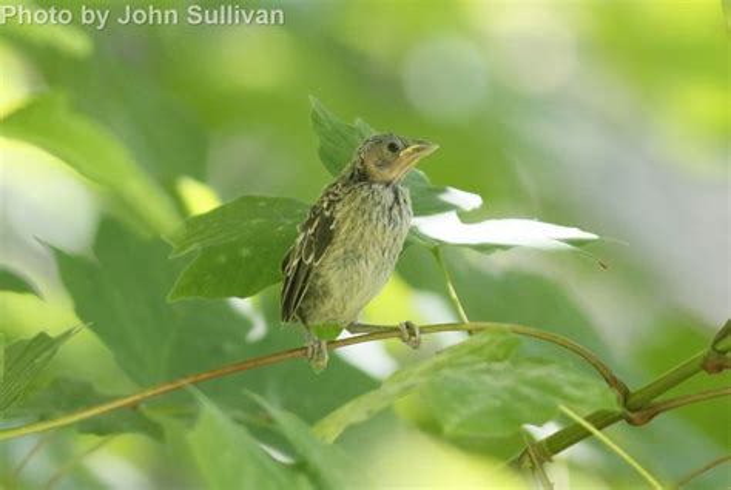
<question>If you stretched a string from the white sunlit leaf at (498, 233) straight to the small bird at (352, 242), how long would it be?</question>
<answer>Around 114 millimeters.</answer>
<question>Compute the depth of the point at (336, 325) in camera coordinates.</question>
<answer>Around 875 millimeters.</answer>
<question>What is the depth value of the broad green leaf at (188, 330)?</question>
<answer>Around 992 millimeters.</answer>
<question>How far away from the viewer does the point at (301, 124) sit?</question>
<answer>Around 1175 millimeters.</answer>
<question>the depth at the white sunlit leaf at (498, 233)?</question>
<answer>Around 773 millimeters.</answer>
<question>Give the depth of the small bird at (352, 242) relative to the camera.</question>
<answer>Around 870 millimeters.</answer>
